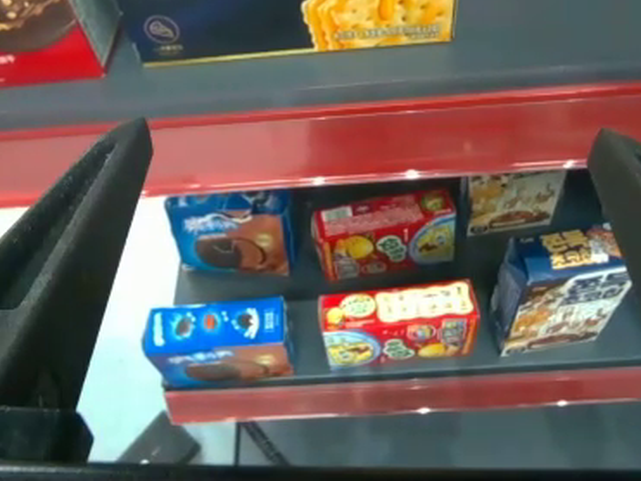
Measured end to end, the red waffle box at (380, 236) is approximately 5.5 in.
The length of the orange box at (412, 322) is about 5.5 in.
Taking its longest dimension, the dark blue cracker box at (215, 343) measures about 5.2 in.
